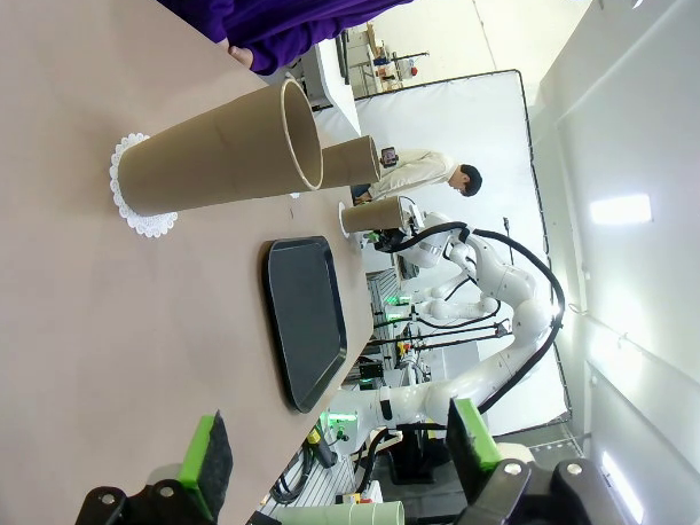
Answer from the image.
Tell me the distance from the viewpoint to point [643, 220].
2.34 metres
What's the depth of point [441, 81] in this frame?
3.46 metres
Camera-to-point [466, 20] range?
4.61 metres
